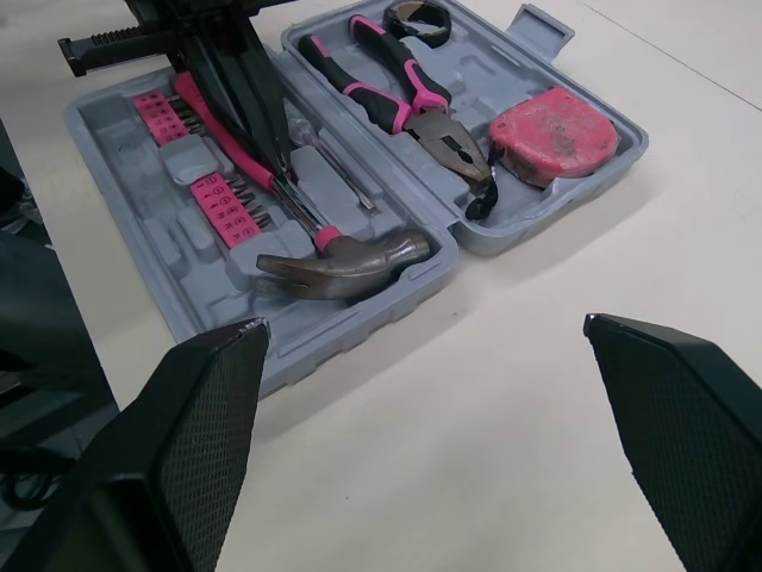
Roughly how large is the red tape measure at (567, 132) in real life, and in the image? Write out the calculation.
Real size: about 6.1 cm
Opposite edges: (501, 163), (604, 116)
Size in the image = sqrt((604 - 501)^2 + (163 - 116)^2) = 113 px
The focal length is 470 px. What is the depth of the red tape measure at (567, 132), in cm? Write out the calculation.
Distance from the camera = focal length * real size / size in the image = 470 * 6.1 / 113 = 25.4 cm
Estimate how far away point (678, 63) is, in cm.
31.7
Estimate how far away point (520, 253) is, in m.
0.225
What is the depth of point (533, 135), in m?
0.243
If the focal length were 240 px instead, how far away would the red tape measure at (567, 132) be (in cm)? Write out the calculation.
Distance from the camera = focal length * real size / size in the image = 240 * 6.1 / 113 = 13.0 cm
